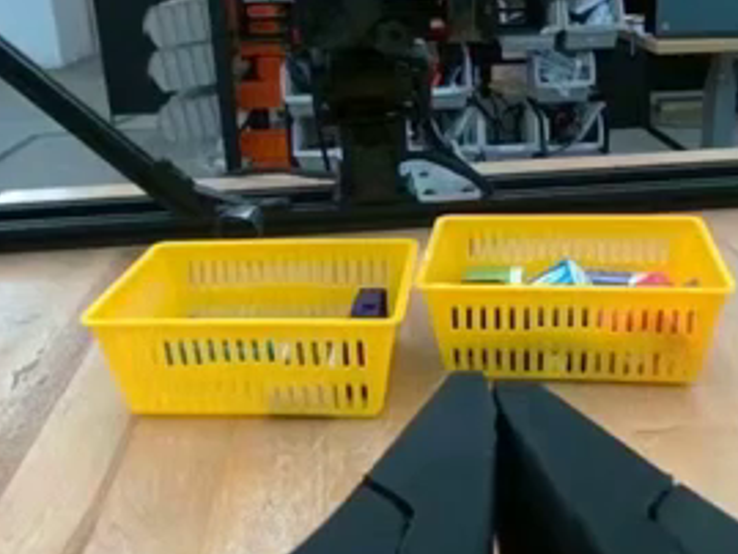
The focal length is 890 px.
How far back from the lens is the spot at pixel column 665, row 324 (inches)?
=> 16 inches
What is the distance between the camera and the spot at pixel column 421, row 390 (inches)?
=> 18 inches
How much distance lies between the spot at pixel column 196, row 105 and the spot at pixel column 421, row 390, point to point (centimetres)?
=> 252 centimetres
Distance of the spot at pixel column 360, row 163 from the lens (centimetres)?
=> 68 centimetres
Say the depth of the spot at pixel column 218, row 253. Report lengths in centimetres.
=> 51 centimetres
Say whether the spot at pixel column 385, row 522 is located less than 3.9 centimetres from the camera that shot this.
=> no
